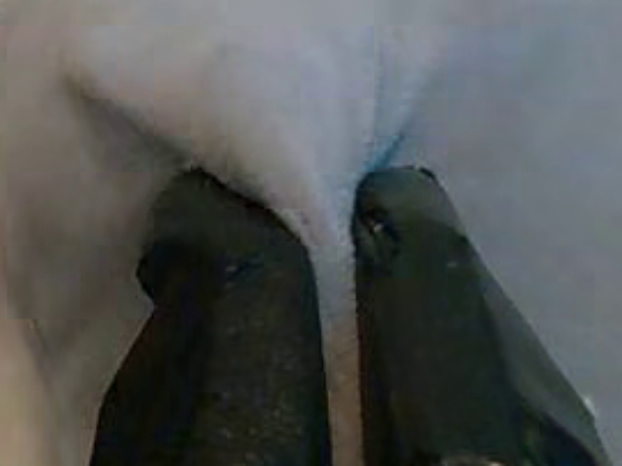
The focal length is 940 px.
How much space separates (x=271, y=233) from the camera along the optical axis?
0.078 meters

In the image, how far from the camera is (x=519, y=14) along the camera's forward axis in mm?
116

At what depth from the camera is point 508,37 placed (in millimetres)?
113

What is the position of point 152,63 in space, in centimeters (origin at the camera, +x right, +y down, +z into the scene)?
(-1.6, -1.7, 9.2)

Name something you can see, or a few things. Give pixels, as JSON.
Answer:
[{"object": "pillow", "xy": [593, 88]}]

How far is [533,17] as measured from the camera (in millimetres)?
117

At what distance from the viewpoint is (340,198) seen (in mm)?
81

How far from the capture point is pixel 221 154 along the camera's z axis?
82 millimetres

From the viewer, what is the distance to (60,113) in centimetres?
11.5

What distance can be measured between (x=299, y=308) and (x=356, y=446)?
0.011 metres

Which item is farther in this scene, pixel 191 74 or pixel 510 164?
pixel 510 164

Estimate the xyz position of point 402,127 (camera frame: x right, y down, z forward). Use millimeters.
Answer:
(10, -12, 103)

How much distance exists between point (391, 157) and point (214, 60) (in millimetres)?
23

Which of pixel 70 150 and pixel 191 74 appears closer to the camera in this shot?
pixel 191 74

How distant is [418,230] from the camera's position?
80mm

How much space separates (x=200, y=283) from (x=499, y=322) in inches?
0.90
